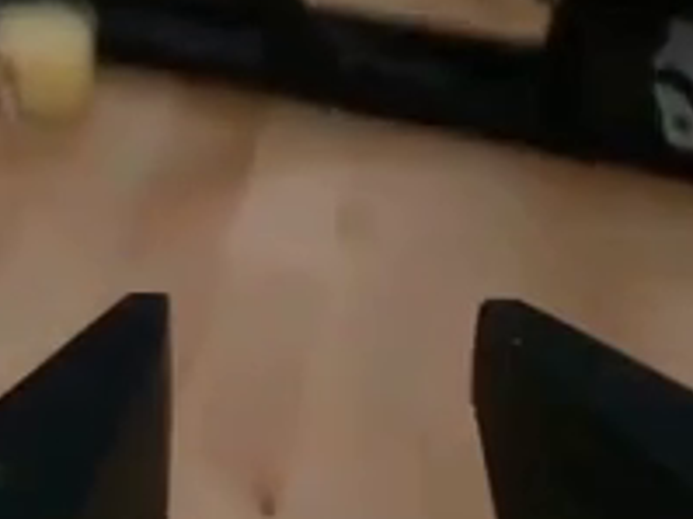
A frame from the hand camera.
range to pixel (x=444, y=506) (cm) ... 39.5
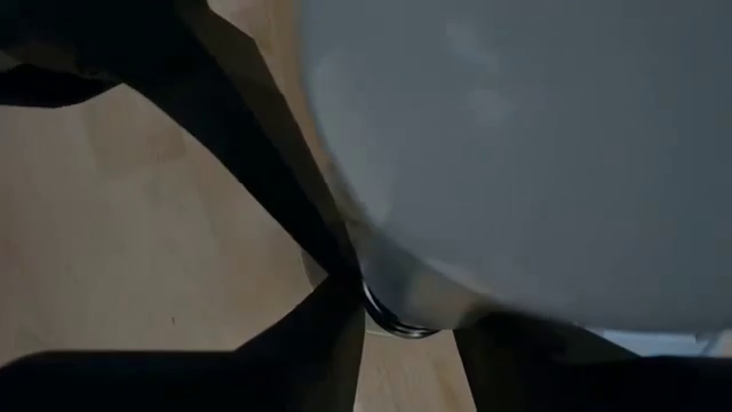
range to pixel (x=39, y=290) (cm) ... 17.9
